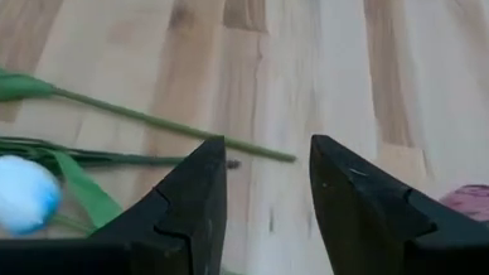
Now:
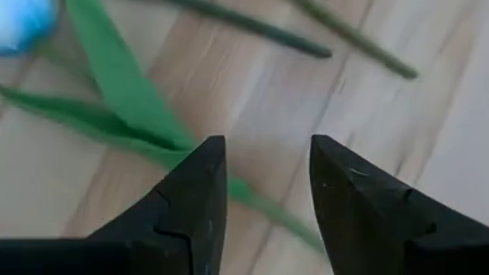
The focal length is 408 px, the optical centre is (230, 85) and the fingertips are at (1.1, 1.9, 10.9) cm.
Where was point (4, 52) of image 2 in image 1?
[30, 229]
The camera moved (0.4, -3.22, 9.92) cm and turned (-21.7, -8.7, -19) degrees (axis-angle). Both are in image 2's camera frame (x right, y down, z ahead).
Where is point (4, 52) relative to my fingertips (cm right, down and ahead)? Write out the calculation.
In image 1: (30, 229)
Lens distortion: small
With the camera's turn undone = (30, 229) rotated by (21.7, 8.7, 19) degrees = (98, 12)
Parallax in x = 98 - 4 = 94 px
Pixels from centre = 98 - 230 = -132 px
Depth = (focal length * move right - pixels from centre * move ahead) / parallax = (408 * 0.4 - (-132) * 9.92) / 94 = (163.2 - (-1309.44)) / 94 = 1472.64 / 94 = 15.7 cm
Right of the camera = (x - centre x) * depth / focal length = (4 - 230) * 15.7 / 408 = -8.7 cm
Down from the camera = (y - centre y) * depth / focal length = (52 - 85) * 15.7 / 408 = -1.3 cm
Offset = (right, down, depth) - fingertips = (-8.7, -1.3, 15.7) - (1.1, 1.9, 10.9) = (-9.8, -3.2, 4.8) cm
Would closing now pinch that exact spot? no
